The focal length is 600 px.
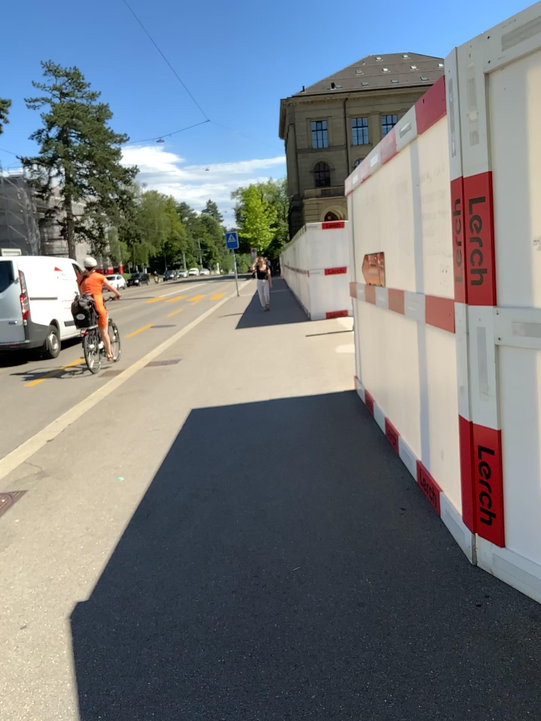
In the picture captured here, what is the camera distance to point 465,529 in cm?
274

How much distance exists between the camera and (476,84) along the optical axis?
226 cm

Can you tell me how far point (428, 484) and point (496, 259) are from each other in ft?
5.08

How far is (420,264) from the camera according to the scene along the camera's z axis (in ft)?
10.5

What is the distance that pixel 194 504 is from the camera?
11.9 feet

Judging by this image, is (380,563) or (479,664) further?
(380,563)

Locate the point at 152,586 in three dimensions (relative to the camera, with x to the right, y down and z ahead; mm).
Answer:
(-538, 1025, 2725)

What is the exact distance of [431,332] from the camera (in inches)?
119

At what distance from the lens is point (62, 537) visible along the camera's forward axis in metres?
3.31

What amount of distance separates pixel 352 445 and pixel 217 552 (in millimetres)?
1767

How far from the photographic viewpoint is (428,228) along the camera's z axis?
9.94 ft

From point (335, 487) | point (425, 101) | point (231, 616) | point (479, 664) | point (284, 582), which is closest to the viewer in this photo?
point (479, 664)

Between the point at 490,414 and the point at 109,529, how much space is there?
2.17 m

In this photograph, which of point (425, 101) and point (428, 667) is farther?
point (425, 101)

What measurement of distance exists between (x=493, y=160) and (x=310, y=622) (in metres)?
1.88

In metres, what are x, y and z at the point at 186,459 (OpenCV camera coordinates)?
(-0.63, 0.75, 4.48)

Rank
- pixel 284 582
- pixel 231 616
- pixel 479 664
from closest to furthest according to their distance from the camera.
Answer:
pixel 479 664 → pixel 231 616 → pixel 284 582

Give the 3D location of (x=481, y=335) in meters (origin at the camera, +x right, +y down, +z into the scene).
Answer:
(0.84, -0.09, 2.42)

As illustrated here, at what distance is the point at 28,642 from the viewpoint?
2.39m

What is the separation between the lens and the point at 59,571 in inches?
116

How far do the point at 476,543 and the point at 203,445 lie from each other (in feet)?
8.49

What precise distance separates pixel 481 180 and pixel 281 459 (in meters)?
2.54
